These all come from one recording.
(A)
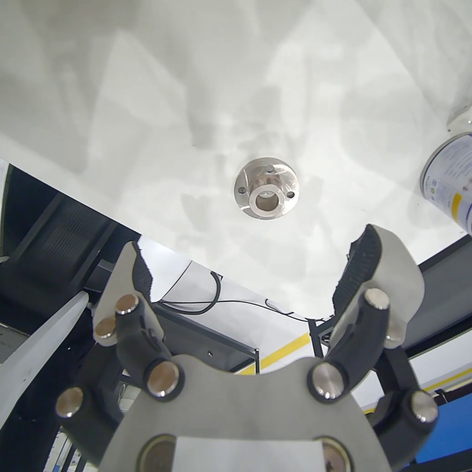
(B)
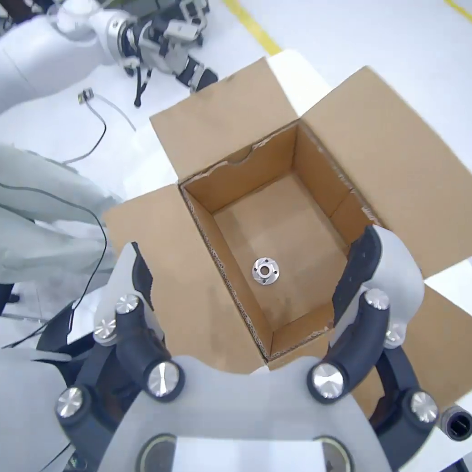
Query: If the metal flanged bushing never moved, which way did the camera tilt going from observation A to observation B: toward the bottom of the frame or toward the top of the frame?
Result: toward the top of the frame
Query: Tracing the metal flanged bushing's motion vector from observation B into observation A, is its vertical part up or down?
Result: up
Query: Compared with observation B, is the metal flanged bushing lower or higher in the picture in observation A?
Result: higher
